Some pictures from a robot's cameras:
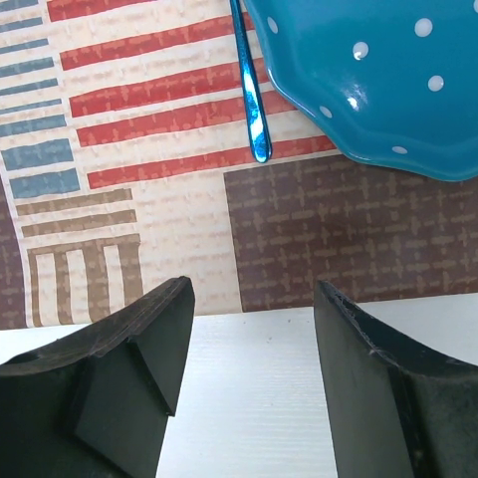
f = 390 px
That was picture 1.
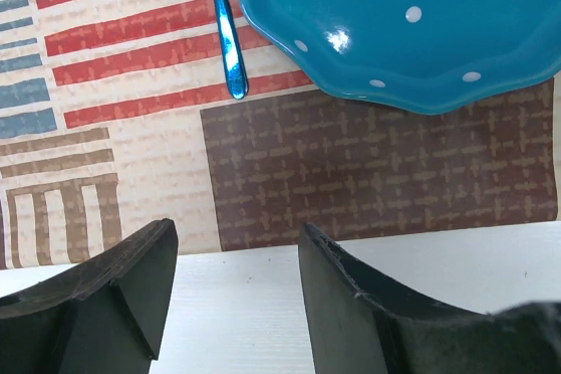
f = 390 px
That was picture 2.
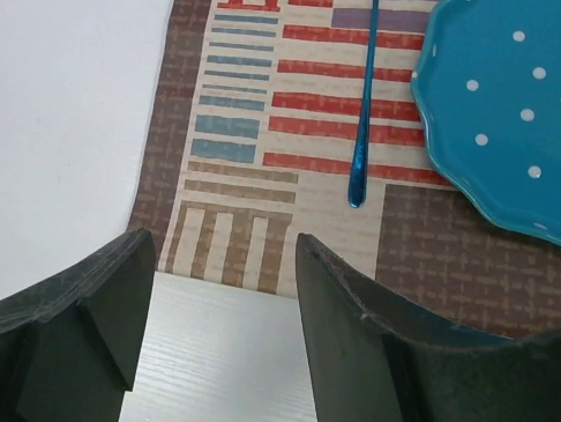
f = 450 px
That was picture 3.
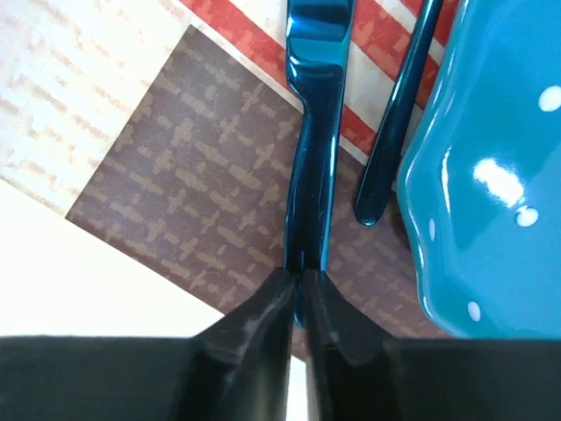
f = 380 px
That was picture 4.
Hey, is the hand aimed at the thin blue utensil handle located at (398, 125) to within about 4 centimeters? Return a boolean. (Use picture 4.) False
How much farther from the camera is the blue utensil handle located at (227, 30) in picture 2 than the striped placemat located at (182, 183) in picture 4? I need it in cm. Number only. 7.2
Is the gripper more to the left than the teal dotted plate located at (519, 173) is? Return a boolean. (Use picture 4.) True
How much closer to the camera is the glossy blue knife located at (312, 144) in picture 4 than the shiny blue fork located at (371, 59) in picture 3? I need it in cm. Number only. 18.3
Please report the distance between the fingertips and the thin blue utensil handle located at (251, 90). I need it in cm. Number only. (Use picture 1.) 11.6
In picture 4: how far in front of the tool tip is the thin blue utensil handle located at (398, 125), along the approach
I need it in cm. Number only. 2.6
